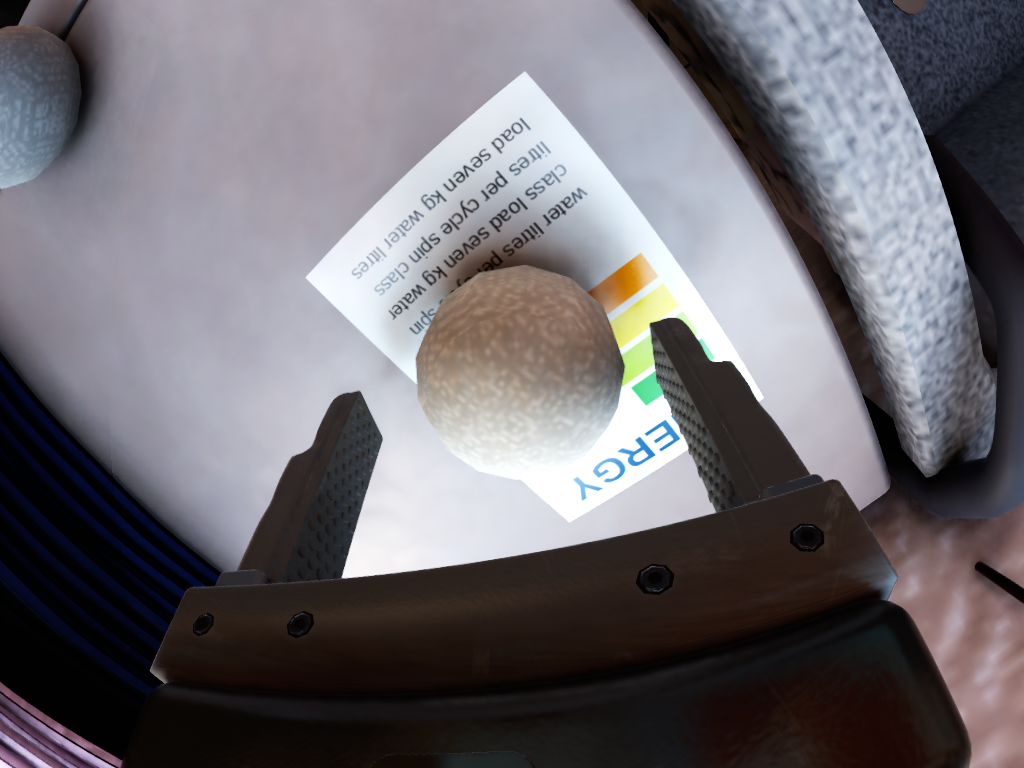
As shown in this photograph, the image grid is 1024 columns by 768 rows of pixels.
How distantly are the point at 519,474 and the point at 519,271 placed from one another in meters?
0.056

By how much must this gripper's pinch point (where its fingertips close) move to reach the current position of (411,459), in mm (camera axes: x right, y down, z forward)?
(-40, 31, 52)

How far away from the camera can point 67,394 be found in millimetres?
193

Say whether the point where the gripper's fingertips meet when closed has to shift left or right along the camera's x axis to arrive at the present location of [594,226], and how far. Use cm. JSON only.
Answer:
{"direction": "right", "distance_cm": 2.8}

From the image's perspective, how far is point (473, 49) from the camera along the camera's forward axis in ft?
0.428

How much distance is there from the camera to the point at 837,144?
126mm

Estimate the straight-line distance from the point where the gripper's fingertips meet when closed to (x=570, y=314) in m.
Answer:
0.036

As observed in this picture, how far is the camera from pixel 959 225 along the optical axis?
0.146 m

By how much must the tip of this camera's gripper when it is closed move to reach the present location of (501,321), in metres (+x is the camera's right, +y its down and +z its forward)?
(-0.001, -0.015, -0.030)

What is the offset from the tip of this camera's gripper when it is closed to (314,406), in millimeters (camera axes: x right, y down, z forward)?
(-77, 9, 39)

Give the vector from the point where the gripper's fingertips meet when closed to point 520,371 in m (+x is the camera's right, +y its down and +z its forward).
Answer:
(0.003, -0.003, -0.032)

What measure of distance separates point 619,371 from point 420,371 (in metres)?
0.054

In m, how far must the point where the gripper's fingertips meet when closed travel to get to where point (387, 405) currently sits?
0.061

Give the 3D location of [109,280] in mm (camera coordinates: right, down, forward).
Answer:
(-167, -43, 164)

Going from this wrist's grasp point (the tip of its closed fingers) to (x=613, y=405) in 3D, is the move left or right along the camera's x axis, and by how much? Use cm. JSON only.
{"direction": "right", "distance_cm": 2.9}

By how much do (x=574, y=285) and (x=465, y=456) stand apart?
56 millimetres

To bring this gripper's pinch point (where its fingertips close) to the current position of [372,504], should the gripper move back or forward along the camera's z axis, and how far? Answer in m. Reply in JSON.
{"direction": "forward", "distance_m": 0.065}

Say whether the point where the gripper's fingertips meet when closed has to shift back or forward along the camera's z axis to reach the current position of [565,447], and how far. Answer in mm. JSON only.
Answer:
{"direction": "back", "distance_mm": 21}

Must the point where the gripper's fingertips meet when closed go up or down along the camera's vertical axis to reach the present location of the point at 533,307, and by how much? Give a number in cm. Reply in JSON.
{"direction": "up", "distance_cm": 1.9}

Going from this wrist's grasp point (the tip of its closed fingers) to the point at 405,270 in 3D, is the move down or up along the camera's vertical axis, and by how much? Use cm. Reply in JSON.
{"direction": "up", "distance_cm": 3.8}
